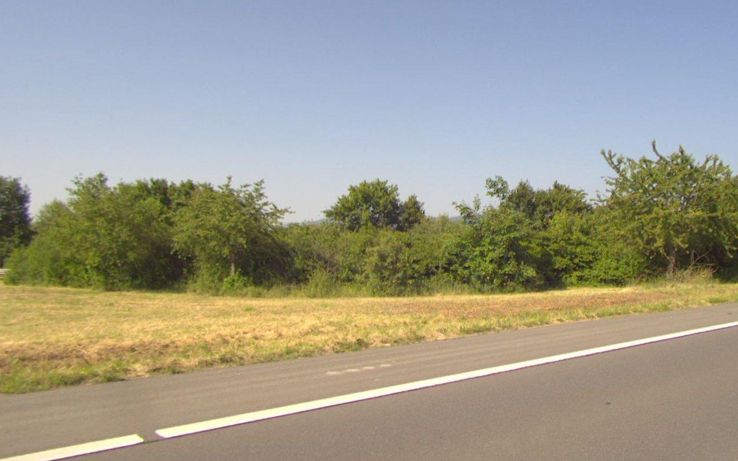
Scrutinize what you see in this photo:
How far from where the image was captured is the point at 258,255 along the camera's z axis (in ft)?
120

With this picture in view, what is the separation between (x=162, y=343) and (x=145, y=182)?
5565 cm

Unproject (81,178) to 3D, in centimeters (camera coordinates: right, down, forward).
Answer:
(-1680, -288, 3529)

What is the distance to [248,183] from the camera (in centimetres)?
3572

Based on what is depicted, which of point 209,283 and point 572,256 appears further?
point 572,256

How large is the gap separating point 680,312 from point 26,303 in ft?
82.2

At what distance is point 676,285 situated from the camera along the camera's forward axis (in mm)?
26426

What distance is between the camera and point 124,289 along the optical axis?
35.8 m

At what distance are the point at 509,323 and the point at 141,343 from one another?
7030mm

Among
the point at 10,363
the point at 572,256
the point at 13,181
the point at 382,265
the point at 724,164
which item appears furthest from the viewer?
the point at 13,181

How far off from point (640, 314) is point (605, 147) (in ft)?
76.3

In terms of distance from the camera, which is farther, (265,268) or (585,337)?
(265,268)

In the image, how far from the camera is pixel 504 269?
33.5 m

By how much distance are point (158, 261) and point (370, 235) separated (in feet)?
44.6

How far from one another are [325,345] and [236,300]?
2034 cm

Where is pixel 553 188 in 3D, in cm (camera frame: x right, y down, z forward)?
(1921, -423, 5955)

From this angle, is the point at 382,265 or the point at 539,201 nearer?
the point at 382,265

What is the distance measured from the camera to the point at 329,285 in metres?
32.9

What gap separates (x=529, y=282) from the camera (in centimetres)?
3391

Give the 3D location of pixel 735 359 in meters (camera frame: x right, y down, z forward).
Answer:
(5.15, 1.74, 7.85)

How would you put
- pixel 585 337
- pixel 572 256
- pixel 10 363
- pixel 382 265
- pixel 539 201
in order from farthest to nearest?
pixel 539 201, pixel 572 256, pixel 382 265, pixel 585 337, pixel 10 363

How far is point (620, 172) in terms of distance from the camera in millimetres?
34337

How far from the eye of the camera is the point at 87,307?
24.3 m
